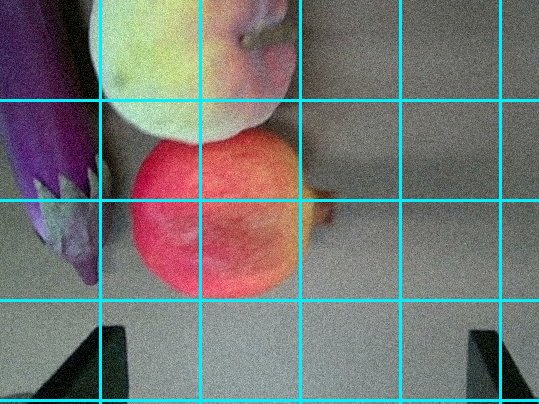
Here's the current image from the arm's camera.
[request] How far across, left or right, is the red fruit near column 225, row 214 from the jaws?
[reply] 3.3 cm left
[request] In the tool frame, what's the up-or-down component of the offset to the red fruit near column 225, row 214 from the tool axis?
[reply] 2.1 cm up
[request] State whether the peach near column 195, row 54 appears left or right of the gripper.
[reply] Left
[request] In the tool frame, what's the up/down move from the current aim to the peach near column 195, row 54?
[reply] 8.2 cm up
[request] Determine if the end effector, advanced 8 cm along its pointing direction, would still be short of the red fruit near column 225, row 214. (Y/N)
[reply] N
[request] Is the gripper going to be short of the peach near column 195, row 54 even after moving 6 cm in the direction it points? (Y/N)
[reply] N
